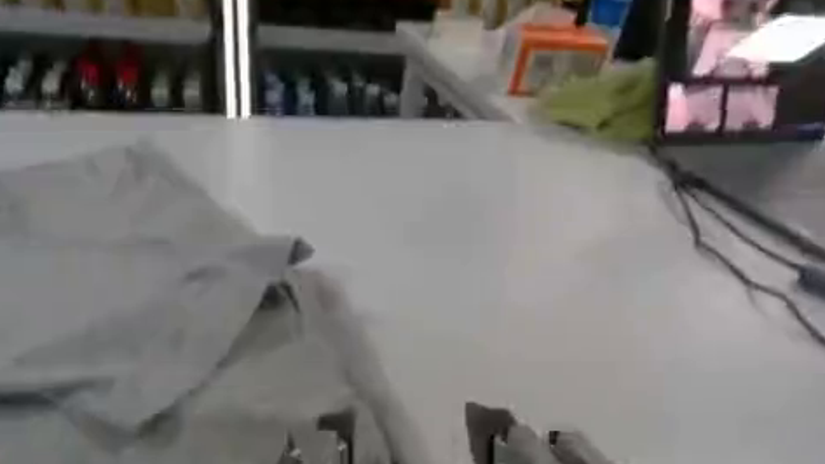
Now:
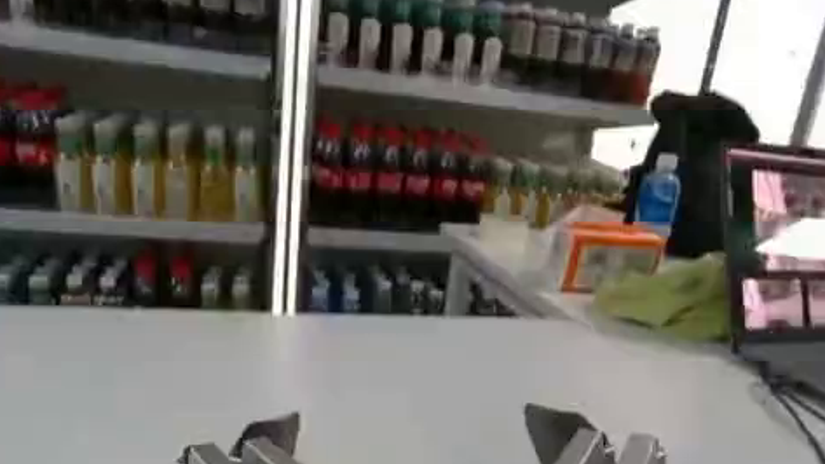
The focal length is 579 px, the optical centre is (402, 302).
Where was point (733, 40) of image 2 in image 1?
out of view
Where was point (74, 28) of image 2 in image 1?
out of view
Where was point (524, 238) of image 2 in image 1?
[477, 40]
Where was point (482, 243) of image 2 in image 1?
[436, 45]
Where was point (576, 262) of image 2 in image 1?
[523, 66]
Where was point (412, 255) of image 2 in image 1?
[366, 57]
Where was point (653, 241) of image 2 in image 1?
[598, 45]
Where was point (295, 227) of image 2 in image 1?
[243, 27]
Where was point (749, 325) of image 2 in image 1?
[668, 128]
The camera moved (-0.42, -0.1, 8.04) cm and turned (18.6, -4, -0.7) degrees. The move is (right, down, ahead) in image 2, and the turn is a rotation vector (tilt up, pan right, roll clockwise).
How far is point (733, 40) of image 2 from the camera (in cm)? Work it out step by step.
In image 1: out of view, so can't triangulate
Depth ≈ 212.5 cm
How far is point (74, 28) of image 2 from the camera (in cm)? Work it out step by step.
In image 1: out of view, so can't triangulate
Depth ≈ 116.9 cm
